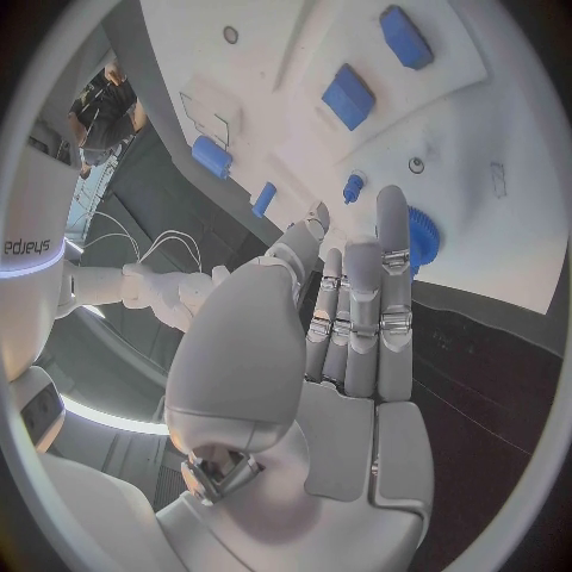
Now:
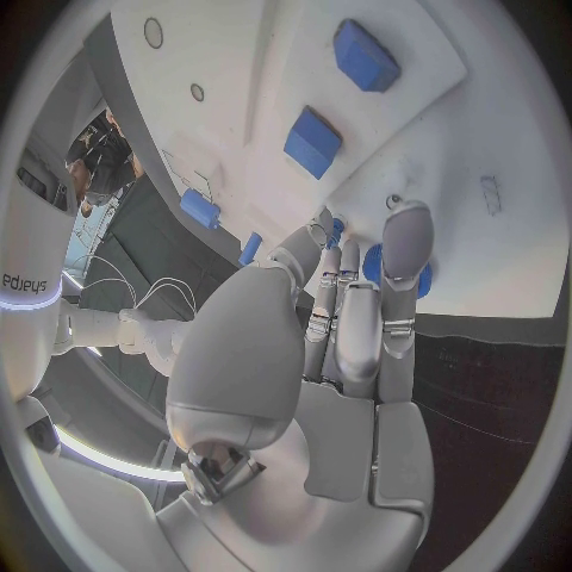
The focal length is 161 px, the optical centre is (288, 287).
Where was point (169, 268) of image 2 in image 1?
[172, 224]
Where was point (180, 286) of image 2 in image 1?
[184, 239]
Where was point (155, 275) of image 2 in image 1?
[158, 230]
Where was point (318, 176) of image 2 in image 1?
[351, 128]
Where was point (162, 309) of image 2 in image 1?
[163, 264]
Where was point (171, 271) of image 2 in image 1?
[173, 225]
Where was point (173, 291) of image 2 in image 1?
[177, 244]
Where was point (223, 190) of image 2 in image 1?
[240, 137]
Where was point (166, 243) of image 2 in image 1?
[168, 198]
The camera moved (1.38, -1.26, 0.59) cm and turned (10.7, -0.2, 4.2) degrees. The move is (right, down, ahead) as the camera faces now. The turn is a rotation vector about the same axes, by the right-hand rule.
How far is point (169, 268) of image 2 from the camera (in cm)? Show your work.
Same point in image 1: (172, 224)
Lens distortion: too large to triangulate
Depth by eye ≈ 109.7 cm
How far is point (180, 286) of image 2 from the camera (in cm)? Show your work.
Same point in image 1: (184, 239)
Lens distortion: too large to triangulate
Depth by eye ≈ 107.1 cm
